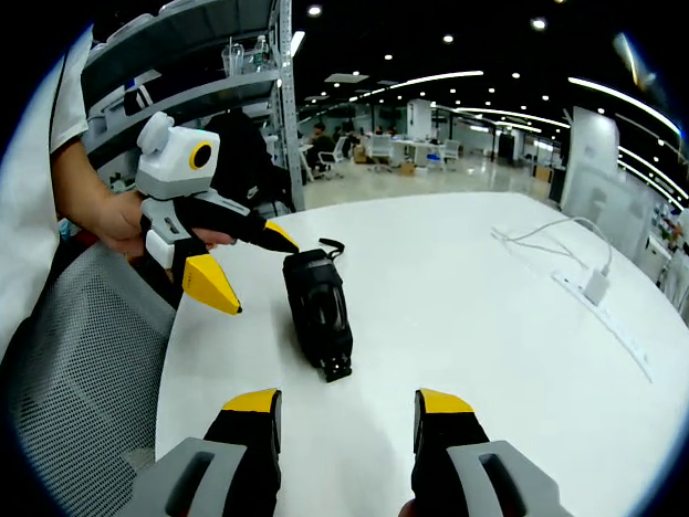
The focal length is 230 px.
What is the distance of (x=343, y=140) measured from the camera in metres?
4.530

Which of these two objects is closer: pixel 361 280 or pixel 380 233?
pixel 361 280

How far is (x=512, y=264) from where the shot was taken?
308mm

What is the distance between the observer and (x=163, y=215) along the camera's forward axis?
0.476 feet

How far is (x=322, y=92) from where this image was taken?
442.2cm

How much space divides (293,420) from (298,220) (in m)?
0.437

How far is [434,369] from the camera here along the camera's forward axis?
18.0 centimetres

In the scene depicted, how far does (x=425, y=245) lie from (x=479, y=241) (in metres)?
0.112

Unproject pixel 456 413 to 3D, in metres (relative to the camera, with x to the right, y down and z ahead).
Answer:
(0.045, 0.061, 0.070)

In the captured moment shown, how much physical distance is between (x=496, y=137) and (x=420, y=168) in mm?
2525

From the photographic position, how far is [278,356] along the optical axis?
205 millimetres

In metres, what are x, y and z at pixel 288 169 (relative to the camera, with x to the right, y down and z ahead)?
(-0.253, -0.404, 0.983)

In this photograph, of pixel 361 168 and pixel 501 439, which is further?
pixel 361 168

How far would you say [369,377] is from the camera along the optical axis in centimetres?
18.2

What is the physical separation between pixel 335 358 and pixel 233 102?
4.913 ft

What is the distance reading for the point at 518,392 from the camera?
14.1 centimetres

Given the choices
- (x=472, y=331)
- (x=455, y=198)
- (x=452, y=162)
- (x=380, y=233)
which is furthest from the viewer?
(x=452, y=162)

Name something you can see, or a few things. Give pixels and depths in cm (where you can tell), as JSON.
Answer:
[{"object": "power strip", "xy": [611, 326]}, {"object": "black tape measure", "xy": [317, 309], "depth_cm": 18.2}, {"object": "black strap", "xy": [329, 246]}, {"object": "mesh chair", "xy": [69, 359]}, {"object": "white table", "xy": [467, 315], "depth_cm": 23.1}]
